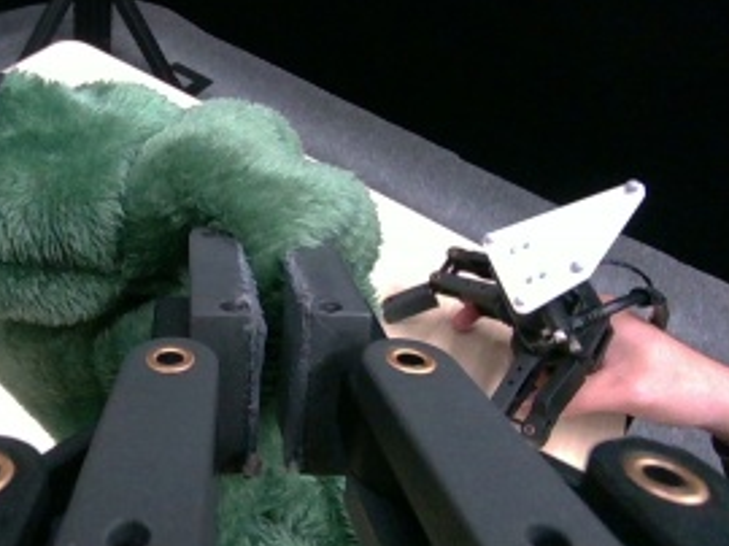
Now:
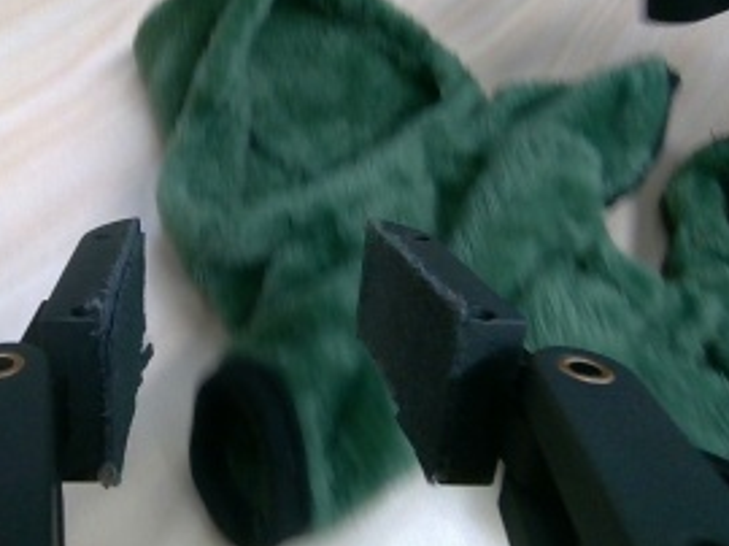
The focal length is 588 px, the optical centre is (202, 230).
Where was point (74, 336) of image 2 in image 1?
on the gripper
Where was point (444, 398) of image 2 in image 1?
on the gripper
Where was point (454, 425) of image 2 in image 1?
on the gripper
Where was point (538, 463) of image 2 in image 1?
on the gripper
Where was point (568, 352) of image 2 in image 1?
on the gripper
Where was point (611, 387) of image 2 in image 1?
on the gripper
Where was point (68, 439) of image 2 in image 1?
on the gripper
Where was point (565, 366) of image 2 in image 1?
on the gripper
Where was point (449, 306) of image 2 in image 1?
on the gripper
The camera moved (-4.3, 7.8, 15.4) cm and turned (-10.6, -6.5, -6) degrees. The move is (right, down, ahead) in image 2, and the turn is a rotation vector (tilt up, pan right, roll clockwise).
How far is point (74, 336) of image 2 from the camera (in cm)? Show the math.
Same point in image 1: it moves with the camera, so can't triangulate
Estimated depth ≈ 7.4 cm
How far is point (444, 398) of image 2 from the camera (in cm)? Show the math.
Same point in image 1: it moves with the camera, so can't triangulate
Estimated depth ≈ 7.5 cm
